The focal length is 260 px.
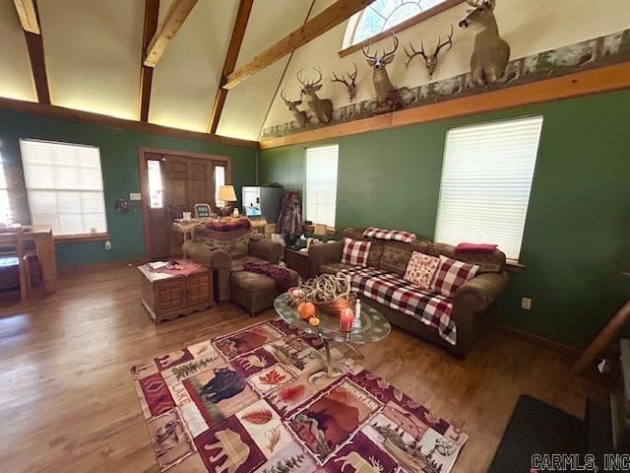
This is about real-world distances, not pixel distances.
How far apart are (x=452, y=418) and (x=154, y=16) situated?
5.35 meters

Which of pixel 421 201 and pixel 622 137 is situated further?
pixel 421 201

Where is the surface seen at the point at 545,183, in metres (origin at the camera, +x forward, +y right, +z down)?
(2.47, 2.22, -0.51)

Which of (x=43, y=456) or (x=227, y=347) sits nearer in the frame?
(x=43, y=456)

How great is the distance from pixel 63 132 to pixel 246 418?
5070mm

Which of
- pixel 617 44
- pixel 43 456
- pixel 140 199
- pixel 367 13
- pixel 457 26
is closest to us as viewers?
pixel 43 456

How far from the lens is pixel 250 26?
13.4 feet

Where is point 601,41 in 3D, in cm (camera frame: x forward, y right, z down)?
(215, 241, -163)

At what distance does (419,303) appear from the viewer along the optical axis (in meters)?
2.48

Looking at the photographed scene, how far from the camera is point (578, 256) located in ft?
7.74

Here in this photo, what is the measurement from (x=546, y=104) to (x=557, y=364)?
2.38m

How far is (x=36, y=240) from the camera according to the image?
3.31 m

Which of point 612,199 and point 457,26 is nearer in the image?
point 612,199

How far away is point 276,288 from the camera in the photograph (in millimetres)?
3078

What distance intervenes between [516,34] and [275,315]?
3.86 m

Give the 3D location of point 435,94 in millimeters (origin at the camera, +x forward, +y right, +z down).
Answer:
(3154, 1485, -1751)

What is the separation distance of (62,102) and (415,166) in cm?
538

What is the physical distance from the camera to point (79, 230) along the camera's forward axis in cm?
433

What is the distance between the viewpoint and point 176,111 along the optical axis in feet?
15.8

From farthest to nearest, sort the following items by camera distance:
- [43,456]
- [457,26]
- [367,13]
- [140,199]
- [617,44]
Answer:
1. [140,199]
2. [367,13]
3. [457,26]
4. [617,44]
5. [43,456]

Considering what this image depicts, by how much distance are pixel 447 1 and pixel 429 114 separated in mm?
1194

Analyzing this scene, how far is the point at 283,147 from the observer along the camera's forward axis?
5520 millimetres

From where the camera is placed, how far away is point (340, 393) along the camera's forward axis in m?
1.84
